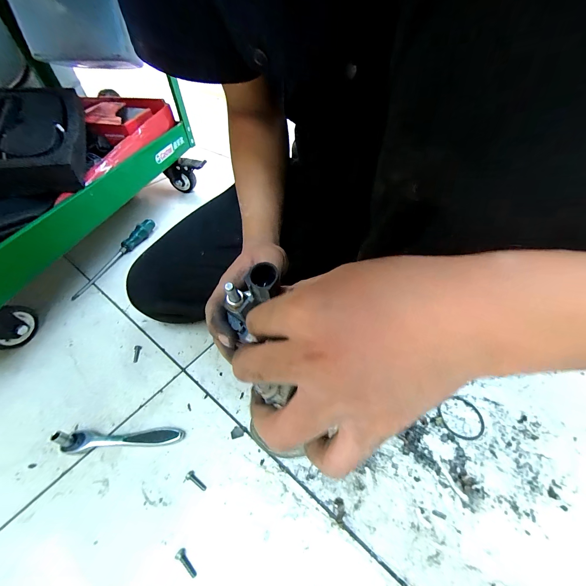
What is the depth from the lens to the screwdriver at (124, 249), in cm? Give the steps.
Opposite edges: (148, 219), (74, 300)
True size across the line of sight ≈ 25.0 cm
Apparent size = √((148 − 74)² + (300 − 219)²) = 110 px
Focal length ≈ 260 px
Distance = focal length × true size / apparent size = 260 × 25.0 / 110 = 59.1 cm
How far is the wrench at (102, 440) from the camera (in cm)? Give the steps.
Opposite edges: (50, 441), (185, 433)
True size across the line of sight ≈ 17.2 cm
Apparent size = √((185 − 50)² + (441 − 433)²) = 135 px
Distance = focal length × true size / apparent size = 260 × 17.2 / 135 = 33.1 cm
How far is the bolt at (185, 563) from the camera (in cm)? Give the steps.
Opposite edges: (179, 549), (193, 578)
True size across the line of sight ≈ 3.3 cm
Apparent size = √((193 − 179)² + (578 − 549)²) = 32 px
Distance = focal length × true size / apparent size = 260 × 3.3 / 32 = 26.8 cm
